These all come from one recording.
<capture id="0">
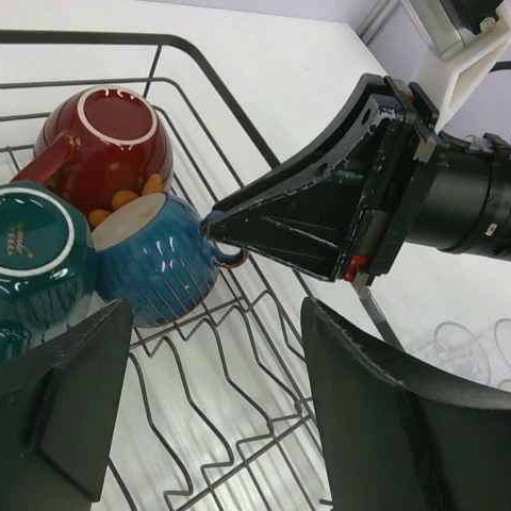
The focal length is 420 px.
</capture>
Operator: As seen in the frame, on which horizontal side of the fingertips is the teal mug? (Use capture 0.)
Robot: left
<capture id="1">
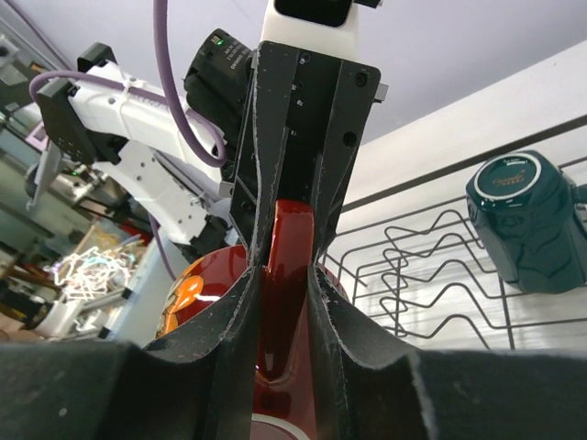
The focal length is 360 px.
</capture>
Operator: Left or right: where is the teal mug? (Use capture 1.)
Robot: right
